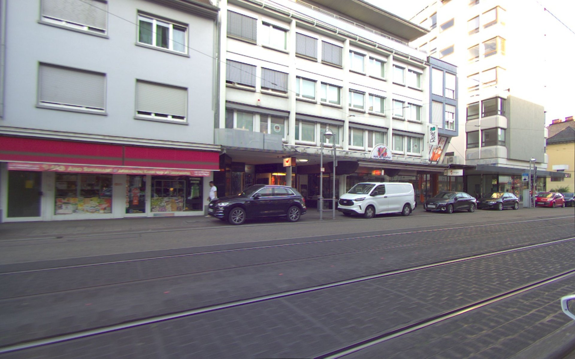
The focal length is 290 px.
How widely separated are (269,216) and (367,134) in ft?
38.9

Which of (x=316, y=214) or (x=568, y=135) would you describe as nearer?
(x=316, y=214)

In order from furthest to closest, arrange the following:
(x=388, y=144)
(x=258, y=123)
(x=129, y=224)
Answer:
(x=388, y=144) → (x=258, y=123) → (x=129, y=224)

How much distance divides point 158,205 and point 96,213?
258 centimetres

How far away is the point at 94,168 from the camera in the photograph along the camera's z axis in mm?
12020

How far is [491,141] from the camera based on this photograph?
123 ft

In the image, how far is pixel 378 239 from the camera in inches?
315

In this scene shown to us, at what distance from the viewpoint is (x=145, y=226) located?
11.0 m

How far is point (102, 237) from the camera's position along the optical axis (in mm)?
8766

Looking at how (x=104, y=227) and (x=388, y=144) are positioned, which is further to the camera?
(x=388, y=144)

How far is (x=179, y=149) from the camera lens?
13.7m

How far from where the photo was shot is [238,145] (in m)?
15.0

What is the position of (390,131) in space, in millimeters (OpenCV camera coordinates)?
(8151, -3925, 23793)

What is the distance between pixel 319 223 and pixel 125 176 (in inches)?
364

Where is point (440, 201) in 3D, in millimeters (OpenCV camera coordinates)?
(10218, 1267, 19960)

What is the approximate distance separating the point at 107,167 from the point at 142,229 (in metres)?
3.72

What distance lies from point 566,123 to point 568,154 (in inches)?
648

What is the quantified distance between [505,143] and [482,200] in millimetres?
13338

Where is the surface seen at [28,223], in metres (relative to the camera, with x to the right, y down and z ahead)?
(-9.75, 1.49, 10.99)

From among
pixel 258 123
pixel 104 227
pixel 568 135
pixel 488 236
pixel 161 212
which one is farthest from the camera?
pixel 568 135

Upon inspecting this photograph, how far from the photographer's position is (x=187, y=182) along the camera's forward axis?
15253 millimetres

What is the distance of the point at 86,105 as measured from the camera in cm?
1321

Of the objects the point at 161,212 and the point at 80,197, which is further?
the point at 161,212
